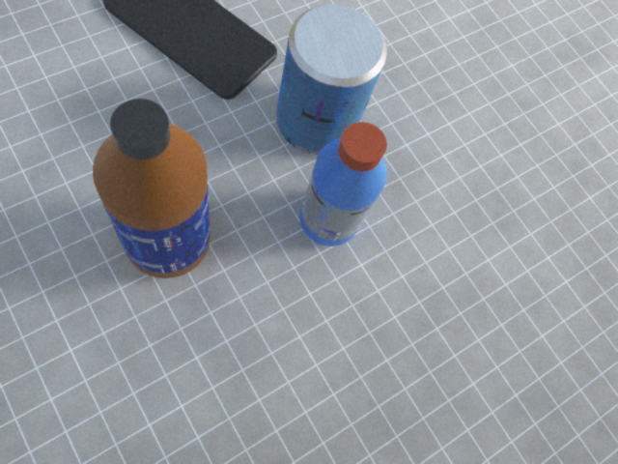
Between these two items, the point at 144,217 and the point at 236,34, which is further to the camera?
the point at 236,34

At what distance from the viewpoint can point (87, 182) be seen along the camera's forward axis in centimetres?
47.0

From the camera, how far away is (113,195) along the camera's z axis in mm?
333

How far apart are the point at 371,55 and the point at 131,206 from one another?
206 millimetres

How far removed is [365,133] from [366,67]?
7.0 cm

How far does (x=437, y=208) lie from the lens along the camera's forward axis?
0.508m

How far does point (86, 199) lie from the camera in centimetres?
46.4

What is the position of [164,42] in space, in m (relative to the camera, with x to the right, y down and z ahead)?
(-0.131, -0.172, 0.520)

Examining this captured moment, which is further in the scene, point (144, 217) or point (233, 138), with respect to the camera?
point (233, 138)

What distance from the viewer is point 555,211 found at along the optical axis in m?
0.524

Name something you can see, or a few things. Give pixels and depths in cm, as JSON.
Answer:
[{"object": "bottle", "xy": [344, 185], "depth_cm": 38.9}, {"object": "can", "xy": [327, 74], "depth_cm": 40.8}]

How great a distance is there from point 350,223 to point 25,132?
281mm

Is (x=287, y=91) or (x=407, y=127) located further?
(x=407, y=127)

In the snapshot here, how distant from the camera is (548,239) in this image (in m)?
0.513

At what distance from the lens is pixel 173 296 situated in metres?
0.446

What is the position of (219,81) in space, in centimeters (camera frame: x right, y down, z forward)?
(-8.0, -13.4, 51.3)

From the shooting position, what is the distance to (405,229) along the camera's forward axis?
1.626 feet

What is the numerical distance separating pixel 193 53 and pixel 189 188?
226mm
